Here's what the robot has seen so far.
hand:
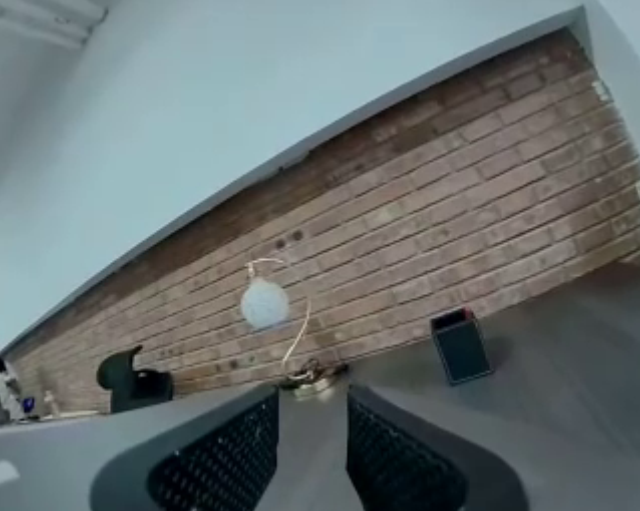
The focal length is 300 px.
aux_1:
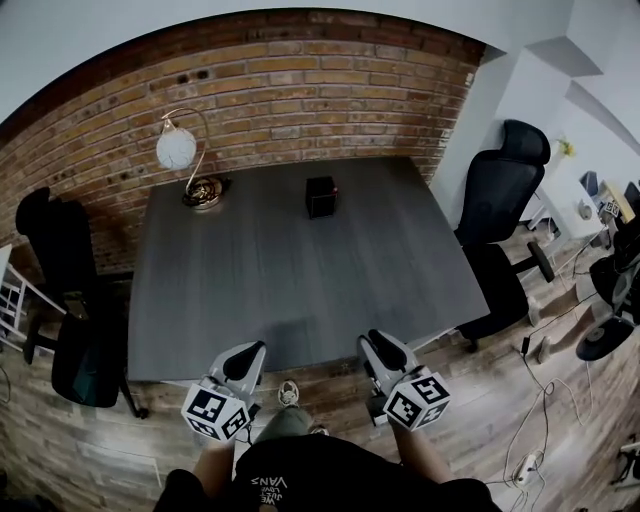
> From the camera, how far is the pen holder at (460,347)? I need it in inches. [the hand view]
20.8 inches
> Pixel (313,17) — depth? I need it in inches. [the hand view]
30.4 inches
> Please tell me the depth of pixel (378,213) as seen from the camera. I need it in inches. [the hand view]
35.1 inches
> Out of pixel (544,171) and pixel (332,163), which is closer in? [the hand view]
Pixel (544,171)
